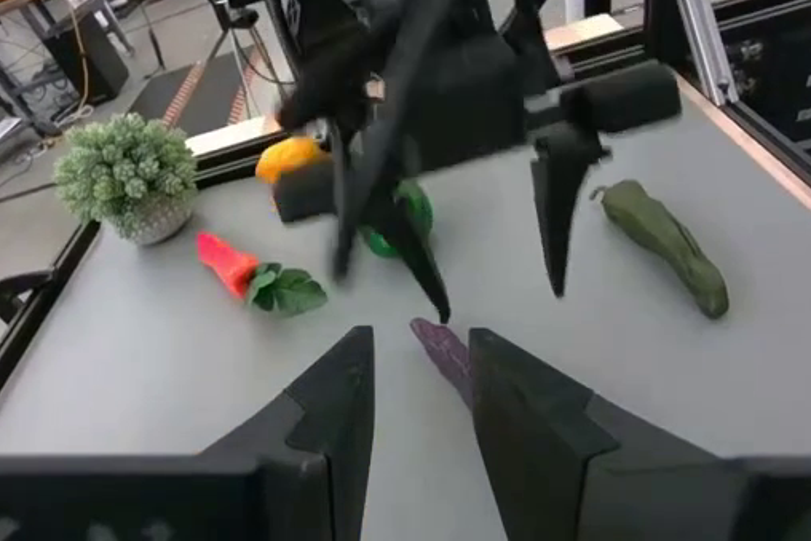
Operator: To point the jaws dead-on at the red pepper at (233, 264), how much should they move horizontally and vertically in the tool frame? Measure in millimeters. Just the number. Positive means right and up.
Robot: [-140, -111]
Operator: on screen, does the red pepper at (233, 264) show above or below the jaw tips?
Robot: above
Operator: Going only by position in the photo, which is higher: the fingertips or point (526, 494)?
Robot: the fingertips
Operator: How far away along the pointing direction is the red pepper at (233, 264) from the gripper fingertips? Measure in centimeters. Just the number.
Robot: 34.6
